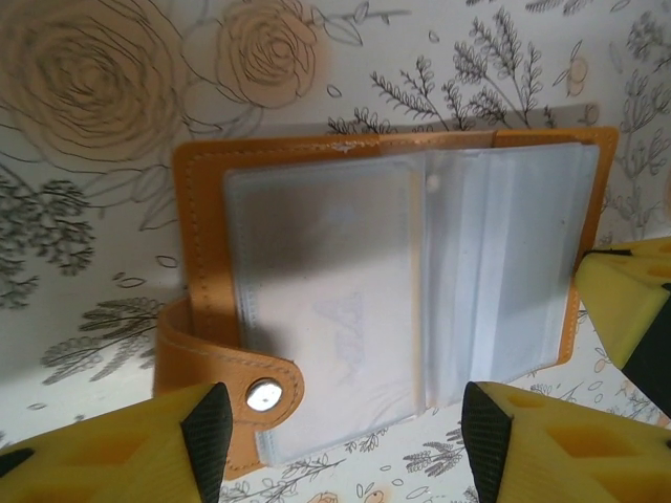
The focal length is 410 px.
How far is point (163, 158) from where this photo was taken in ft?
0.33

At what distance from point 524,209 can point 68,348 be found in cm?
14.7

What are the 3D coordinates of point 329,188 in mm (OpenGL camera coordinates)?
(-3, 18, -114)

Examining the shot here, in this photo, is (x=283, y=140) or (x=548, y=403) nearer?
(x=548, y=403)

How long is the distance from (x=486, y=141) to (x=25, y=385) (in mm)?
152

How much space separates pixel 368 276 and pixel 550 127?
9.6 cm

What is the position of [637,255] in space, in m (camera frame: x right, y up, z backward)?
(0.110, -0.001, -0.148)

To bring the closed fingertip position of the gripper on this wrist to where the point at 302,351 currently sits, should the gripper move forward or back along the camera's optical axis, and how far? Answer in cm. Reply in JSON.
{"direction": "forward", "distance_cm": 3.1}

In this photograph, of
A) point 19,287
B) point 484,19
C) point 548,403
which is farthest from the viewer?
point 484,19

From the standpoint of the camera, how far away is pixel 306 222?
0.374 ft

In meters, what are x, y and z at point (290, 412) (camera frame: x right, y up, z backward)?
(-0.014, -0.046, -0.117)

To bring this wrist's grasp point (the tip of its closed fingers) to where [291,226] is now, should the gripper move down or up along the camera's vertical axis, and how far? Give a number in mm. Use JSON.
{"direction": "up", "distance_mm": 41}

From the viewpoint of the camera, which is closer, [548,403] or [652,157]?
[548,403]

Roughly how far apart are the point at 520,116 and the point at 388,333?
9.2cm

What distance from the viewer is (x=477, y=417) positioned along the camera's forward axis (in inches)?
3.32

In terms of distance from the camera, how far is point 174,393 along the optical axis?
0.08 meters

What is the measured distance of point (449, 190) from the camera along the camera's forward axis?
0.423 ft

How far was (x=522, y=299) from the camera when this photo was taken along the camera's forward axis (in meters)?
0.16

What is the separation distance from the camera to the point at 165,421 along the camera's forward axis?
71 mm

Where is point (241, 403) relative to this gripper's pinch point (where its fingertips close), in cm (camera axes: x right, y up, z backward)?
(-2.8, -0.7, -1.7)

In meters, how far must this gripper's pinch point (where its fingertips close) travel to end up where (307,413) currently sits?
0.04

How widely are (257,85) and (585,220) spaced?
0.14 metres

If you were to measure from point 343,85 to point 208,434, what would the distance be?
9.5cm

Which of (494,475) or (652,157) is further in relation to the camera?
(652,157)

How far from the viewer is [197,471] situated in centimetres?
7.5

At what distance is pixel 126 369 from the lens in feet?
0.36

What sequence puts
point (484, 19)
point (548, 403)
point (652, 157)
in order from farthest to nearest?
1. point (652, 157)
2. point (484, 19)
3. point (548, 403)
